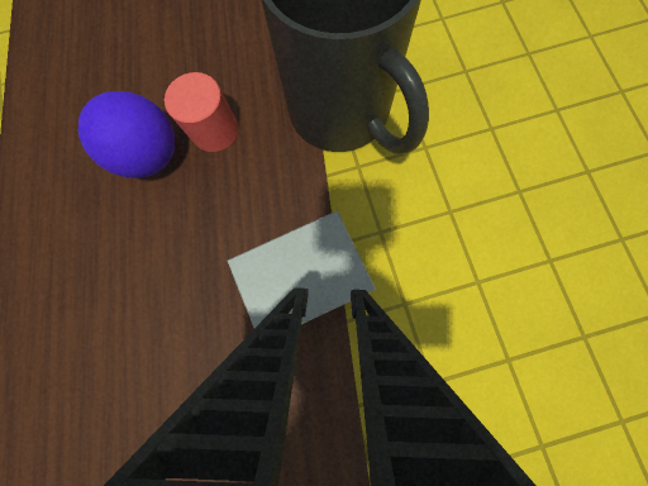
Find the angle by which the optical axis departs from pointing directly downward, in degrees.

12

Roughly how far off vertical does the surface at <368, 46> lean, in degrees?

0

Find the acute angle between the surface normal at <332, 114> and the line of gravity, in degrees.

90

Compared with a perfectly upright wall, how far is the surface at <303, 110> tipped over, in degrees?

0

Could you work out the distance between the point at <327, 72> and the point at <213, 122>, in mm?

88

